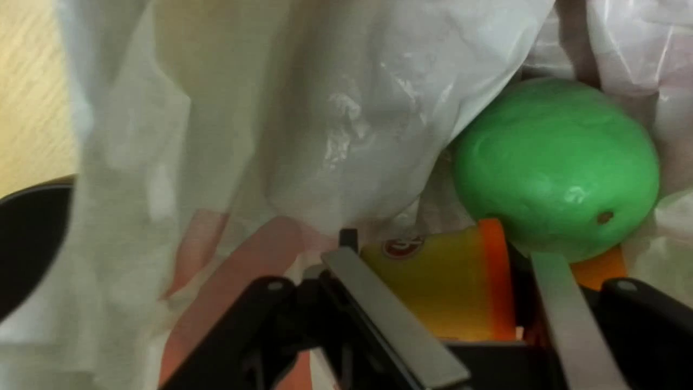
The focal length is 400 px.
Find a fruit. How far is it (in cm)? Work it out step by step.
Position in the image: (557, 167)
Opposite edges: (484, 110), (630, 232)
Span in pixels = √((630 − 484)² + (232 − 110)²) = 190 px
Physical span ≈ 7.5 cm
Depth = focal length × physical span / span in pixels = 400 × 7.5 / 190 = 15.8 cm
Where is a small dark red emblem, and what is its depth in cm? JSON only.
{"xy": [401, 247], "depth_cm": 14.0}
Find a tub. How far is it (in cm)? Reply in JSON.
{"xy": [436, 284], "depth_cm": 12.7}
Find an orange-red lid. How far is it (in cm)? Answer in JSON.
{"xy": [498, 279], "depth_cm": 12.4}
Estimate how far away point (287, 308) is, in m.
0.113
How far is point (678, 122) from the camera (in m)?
0.179
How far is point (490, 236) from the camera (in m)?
0.133
